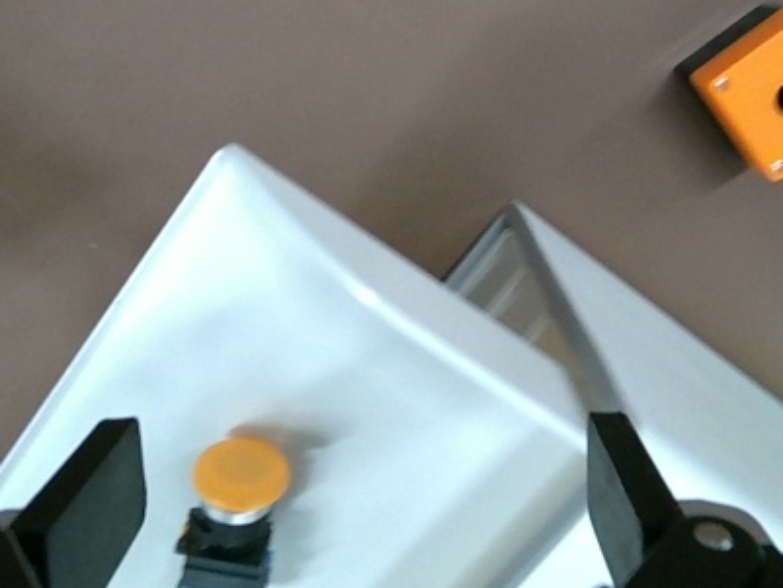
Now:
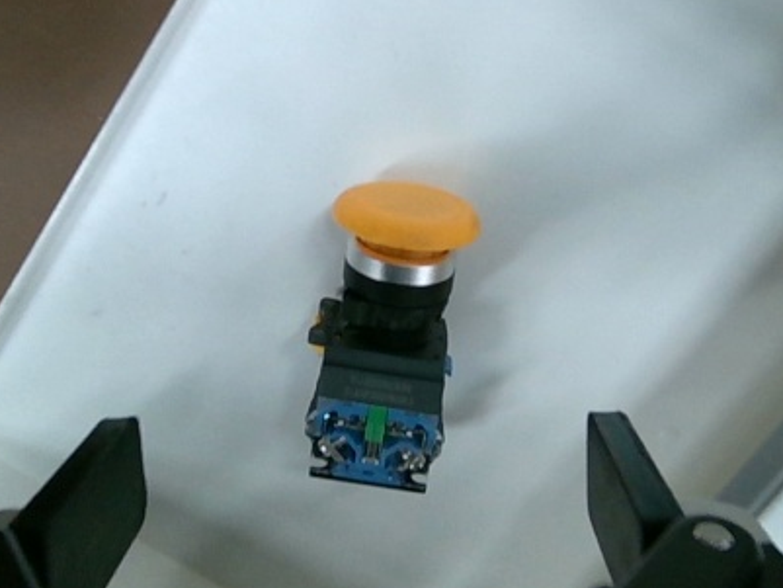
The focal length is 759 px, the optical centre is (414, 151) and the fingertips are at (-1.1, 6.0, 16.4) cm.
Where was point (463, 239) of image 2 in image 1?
[275, 493]
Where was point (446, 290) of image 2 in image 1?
[262, 523]
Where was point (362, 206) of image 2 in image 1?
[209, 474]
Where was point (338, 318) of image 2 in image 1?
[195, 538]
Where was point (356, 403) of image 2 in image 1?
out of view
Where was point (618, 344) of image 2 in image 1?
[389, 538]
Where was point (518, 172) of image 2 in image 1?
[322, 432]
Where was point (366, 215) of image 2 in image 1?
[210, 482]
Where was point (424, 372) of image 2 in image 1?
[248, 572]
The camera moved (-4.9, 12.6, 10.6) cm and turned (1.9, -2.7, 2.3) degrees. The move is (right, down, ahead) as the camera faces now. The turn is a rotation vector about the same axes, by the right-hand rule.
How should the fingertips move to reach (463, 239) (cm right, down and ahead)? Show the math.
Same point in image 1: (275, 493)
Lens distortion: small
Without the rotation = (275, 493) rotated by (-1.9, 2.7, -2.3) degrees = (324, 526)
Parallax in y = 526 - 239 = 287 px
Pixels from centre = 526 - 151 = 375 px
Depth = (focal length × move down - pixels from centre × move ahead) / parallax = (759 × 12.6 - 375 × 10.6) / 287 = (9563.4 - 3975) / 287 = 5588.4 / 287 = 19.5 cm
Right of the camera = (x - centre x) × depth / focal length = (463 - 414) × 19.5 / 759 = 1.3 cm
Down from the camera = (y - centre y) × depth / focal length = (239 - 151) × 19.5 / 759 = 2.3 cm
From the fingertips = (right, down, depth) - fingertips = (1.3, 2.3, 19.5) - (-1.1, 6.0, 16.4) = (2.4, -3.7, 3.1) cm
Is that point where the fingertips would close? no
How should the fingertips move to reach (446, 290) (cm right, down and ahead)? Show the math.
Same point in image 1: (262, 523)
Lens distortion: small
Without the rotation = (262, 523) rotated by (-1.9, 2.7, -2.3) degrees = (312, 557)
Parallax in y = 557 - 290 = 267 px
Pixels from centre = 557 - 151 = 406 px
Depth = (focal length × move down - pixels from centre × move ahead) / parallax = (759 × 12.6 - 406 × 10.6) / 267 = (9563.4 - 4303.6) / 267 = 5259.8 / 267 = 19.7 cm
Right of the camera = (x - centre x) × depth / focal length = (446 - 414) × 19.7 / 759 = 0.8 cm
Down from the camera = (y - centre y) × depth / focal length = (290 - 151) × 19.7 / 759 = 3.6 cm
From the fingertips = (right, down, depth) - fingertips = (0.8, 3.6, 19.7) - (-1.1, 6.0, 16.4) = (1.9, -2.4, 3.3) cm
Is that point where the fingertips would close? no
